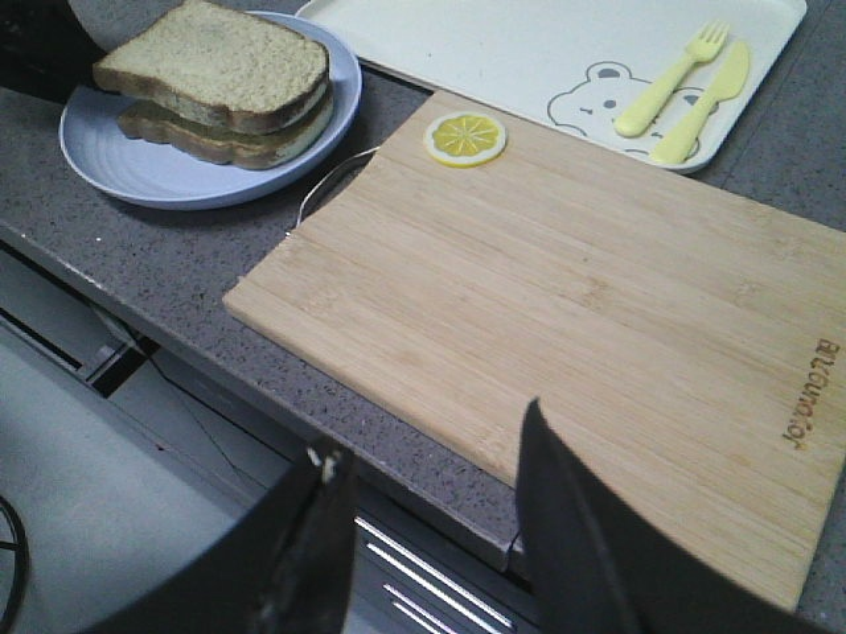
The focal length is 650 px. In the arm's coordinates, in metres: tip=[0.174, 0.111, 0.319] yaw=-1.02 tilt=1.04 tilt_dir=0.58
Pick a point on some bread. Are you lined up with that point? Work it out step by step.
Bread: at (225, 66)
Spot straight below the gripper: below the image
Gap right in the image ~ -0.148 m
Gap up in the image ~ 0.375 m
Image right, in the arm's axes = (cos(yaw), sin(yaw)) = (cos(-1.02), sin(-1.02)) = (0.523, -0.852)
Image up, in the arm's axes = (-sin(yaw), cos(yaw)) = (0.852, 0.523)
Move = gap right * image right + gap up * image up = -0.148 * (0.523, -0.852) + 0.375 * (0.852, 0.523) = (0.242, 0.322) m
Goal = tip + move = (0.174, 0.111) + (0.242, 0.322) = (0.416, 0.433) m
Distance to move = sqrt(0.242**2 + 0.322**2) = 0.403 m
Lined up (within 0.02 m)? 0.403 >= 0.02, so no
